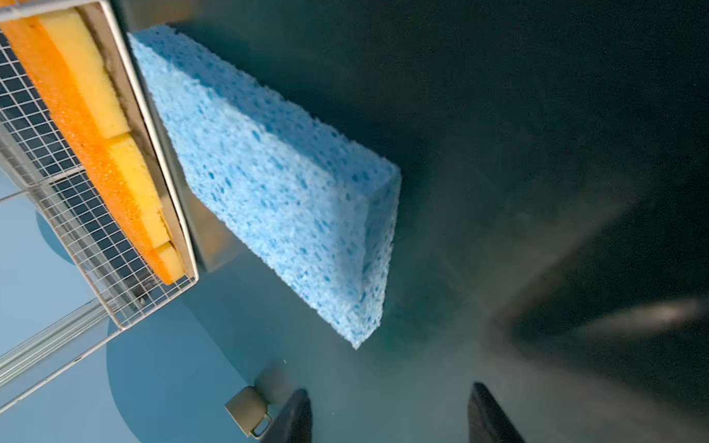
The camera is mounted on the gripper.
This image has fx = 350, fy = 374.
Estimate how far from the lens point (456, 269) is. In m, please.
0.091
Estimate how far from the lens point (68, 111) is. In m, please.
0.229
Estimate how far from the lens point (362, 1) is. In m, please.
0.071
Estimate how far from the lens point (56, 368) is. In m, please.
0.766
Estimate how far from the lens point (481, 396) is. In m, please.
0.086
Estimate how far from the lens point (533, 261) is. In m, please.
0.072
